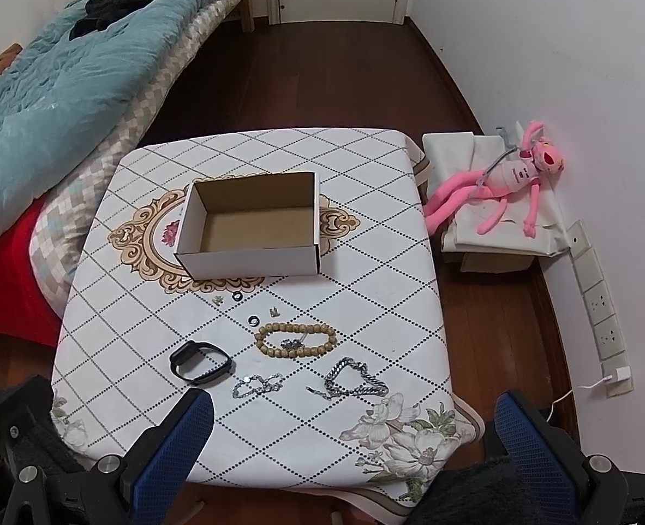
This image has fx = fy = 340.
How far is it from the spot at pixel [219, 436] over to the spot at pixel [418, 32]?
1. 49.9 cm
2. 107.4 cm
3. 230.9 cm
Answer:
3. 230.9 cm
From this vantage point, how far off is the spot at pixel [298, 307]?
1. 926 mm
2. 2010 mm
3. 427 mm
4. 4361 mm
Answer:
3. 427 mm
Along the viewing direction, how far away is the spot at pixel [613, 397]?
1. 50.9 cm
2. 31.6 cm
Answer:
1. 50.9 cm
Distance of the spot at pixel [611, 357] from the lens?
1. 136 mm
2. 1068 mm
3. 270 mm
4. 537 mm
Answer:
4. 537 mm
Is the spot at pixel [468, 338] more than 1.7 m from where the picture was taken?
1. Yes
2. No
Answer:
2. No
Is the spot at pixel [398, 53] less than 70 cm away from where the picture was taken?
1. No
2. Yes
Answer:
1. No
